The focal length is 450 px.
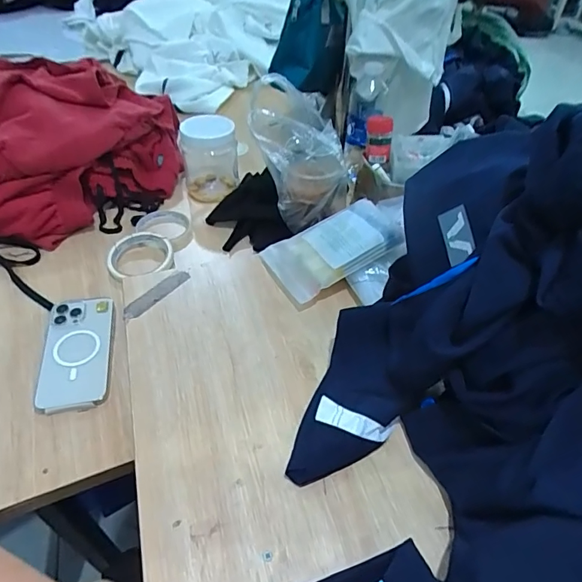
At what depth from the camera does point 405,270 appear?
0.487 metres

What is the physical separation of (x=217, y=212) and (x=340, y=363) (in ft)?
1.329

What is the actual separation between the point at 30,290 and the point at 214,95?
0.683 m

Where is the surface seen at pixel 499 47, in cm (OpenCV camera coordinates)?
(73.4, -86.1, 158.0)

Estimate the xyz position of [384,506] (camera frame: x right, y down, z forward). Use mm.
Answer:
(85, 195, 406)

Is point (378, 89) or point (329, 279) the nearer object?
point (329, 279)

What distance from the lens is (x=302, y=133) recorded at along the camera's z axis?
608 mm

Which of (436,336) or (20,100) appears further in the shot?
(20,100)

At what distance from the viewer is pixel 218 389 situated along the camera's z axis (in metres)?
0.480

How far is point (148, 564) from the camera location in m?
0.366

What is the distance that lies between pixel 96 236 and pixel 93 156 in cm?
12.5

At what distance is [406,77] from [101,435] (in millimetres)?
738

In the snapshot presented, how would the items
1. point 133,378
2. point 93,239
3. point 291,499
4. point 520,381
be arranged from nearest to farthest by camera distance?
point 520,381 → point 291,499 → point 133,378 → point 93,239

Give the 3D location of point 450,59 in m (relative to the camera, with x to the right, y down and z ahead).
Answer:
(0.368, -0.533, 1.031)

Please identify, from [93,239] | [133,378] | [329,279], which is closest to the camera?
[133,378]

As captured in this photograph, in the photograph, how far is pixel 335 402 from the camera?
1.491 ft

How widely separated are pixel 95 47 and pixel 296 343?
3.851ft

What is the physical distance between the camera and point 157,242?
27.27 inches

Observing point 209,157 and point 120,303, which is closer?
point 120,303

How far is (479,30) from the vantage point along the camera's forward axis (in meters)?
1.524

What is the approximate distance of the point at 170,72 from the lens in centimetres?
108.7

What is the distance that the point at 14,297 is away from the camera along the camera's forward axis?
62.1cm

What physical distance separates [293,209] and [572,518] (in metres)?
0.516
